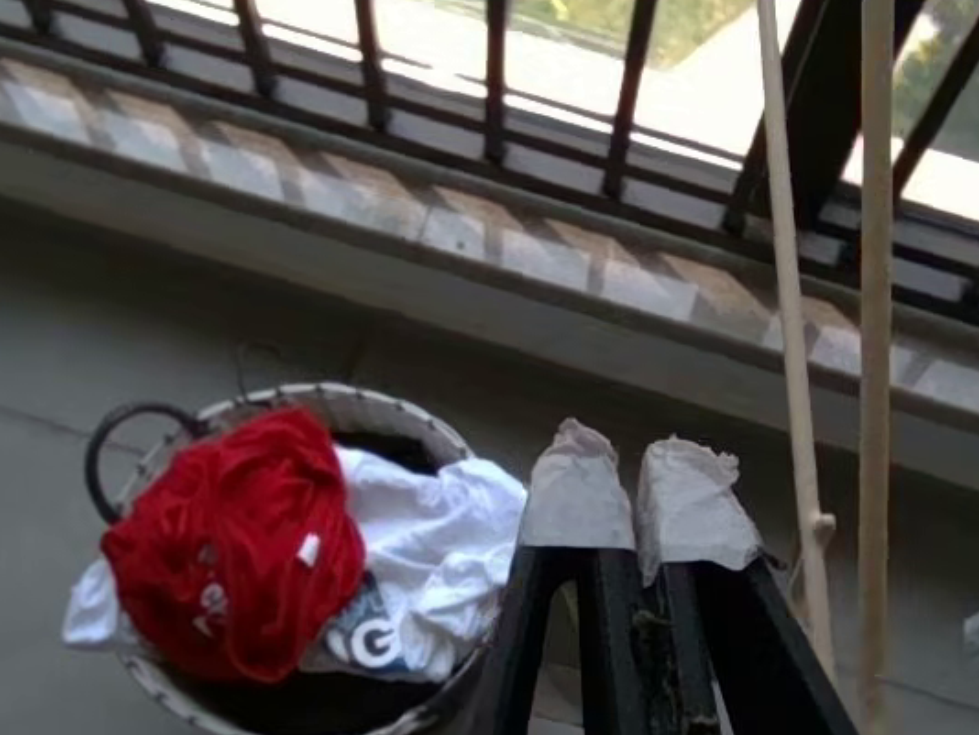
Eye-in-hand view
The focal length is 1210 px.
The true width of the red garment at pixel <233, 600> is 24.0 centimetres.
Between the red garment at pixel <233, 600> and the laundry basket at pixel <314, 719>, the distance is 16.7 centimetres.
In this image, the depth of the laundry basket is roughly 114.9 centimetres.
